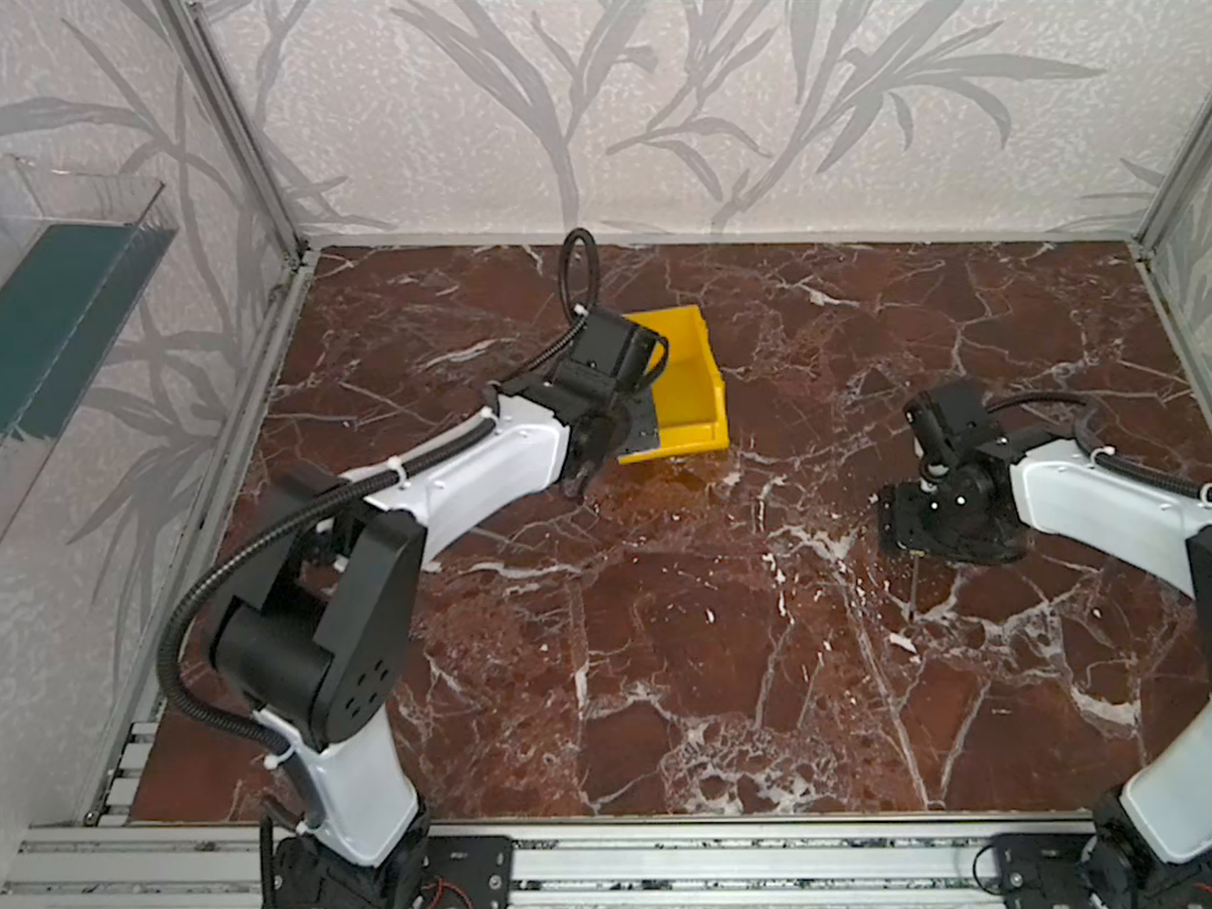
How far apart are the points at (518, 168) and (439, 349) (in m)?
0.258
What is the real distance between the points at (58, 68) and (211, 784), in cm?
66.6
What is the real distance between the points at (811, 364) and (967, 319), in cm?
22.0
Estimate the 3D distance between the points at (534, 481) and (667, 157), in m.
0.630
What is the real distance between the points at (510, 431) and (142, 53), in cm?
66.0
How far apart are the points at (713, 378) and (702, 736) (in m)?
0.353
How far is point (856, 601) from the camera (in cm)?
91.4
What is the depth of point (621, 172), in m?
1.199
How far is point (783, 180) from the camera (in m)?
1.208
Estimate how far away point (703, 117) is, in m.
1.132
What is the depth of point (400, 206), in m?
1.234
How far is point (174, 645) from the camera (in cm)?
44.8
